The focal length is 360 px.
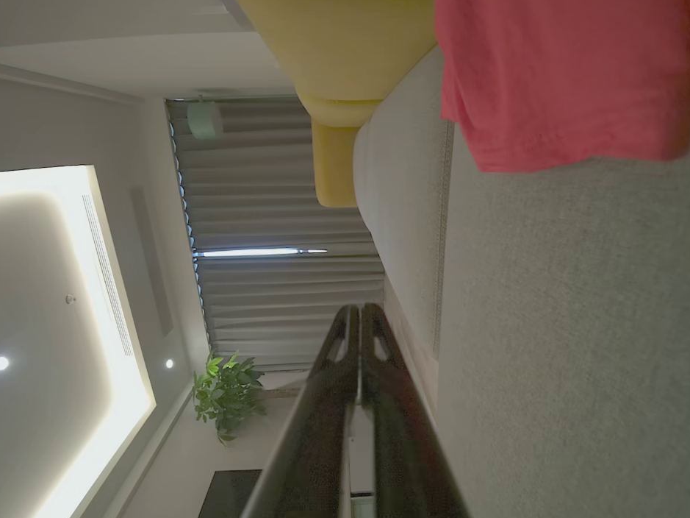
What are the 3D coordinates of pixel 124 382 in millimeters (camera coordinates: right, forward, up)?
(-1947, 3163, -1095)

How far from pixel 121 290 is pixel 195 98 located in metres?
1.832

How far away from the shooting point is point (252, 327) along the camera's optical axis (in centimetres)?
405.9

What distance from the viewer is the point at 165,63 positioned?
83.69 inches

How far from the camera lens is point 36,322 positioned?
236.1cm

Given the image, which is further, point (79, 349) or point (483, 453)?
point (79, 349)

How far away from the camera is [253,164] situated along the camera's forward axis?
141.34 inches

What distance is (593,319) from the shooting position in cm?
15.2

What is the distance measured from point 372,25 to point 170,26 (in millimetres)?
1414

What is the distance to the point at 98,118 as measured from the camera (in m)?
2.896

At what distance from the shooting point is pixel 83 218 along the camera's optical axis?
2790mm

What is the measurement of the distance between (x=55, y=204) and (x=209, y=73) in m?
1.391

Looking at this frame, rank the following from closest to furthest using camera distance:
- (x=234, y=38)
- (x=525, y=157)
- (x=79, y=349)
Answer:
(x=525, y=157) → (x=234, y=38) → (x=79, y=349)

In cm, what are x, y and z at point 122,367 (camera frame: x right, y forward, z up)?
(-195.2, 315.4, -95.2)

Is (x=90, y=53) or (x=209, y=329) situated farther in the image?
(x=209, y=329)

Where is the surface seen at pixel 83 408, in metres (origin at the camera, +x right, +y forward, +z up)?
(-1.989, 2.693, -1.136)

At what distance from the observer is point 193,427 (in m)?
3.428

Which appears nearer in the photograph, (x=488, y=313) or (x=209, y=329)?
(x=488, y=313)

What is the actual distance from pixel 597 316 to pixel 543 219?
6.2 centimetres

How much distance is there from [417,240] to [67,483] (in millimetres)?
3186

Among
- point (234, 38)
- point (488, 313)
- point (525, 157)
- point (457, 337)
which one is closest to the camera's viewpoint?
point (525, 157)

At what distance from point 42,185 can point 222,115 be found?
158.9 cm

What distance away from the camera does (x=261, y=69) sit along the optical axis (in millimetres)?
2332
